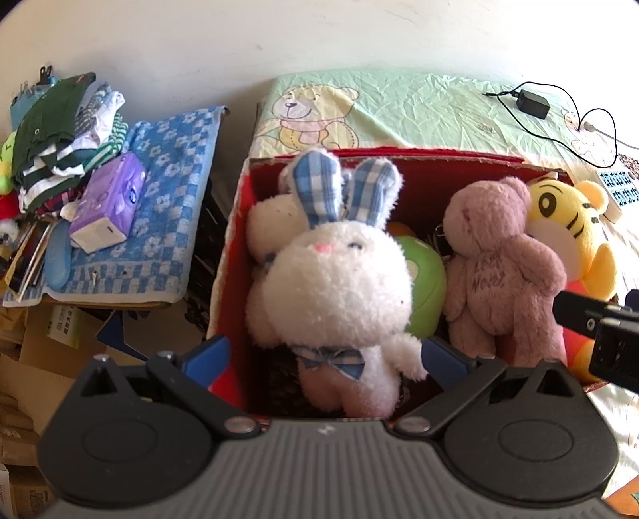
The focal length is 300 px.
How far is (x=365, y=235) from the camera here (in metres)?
0.154

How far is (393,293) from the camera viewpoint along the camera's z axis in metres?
0.140

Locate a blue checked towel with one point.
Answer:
(168, 208)

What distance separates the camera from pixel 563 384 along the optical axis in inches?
2.62

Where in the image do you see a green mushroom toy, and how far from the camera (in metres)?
(425,286), 0.186 metres

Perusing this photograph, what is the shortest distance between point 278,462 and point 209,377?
0.254 feet

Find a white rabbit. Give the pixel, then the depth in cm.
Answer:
(339,286), 13.1 cm

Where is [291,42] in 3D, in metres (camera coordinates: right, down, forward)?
(-0.076, -0.446, 0.468)

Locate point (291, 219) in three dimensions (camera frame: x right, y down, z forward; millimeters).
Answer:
(-25, -30, 193)

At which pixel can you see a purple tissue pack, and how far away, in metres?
(110, 201), 0.336 metres

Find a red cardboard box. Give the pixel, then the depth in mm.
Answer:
(235, 240), 196 mm

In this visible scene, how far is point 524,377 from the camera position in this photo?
0.253 ft

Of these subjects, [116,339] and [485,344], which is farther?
[116,339]

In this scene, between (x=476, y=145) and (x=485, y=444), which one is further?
(x=476, y=145)

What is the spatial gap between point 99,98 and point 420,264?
0.648m

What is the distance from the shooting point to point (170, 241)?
36.9 cm

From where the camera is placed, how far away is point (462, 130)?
42.2 centimetres

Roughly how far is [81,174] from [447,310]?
2.039 feet

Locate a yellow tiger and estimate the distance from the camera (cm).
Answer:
[570, 231], 16.1 cm

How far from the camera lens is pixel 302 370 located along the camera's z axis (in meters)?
0.182

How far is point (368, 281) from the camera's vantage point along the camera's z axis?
0.441ft

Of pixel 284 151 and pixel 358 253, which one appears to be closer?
pixel 358 253

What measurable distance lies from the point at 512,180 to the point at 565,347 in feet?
0.411
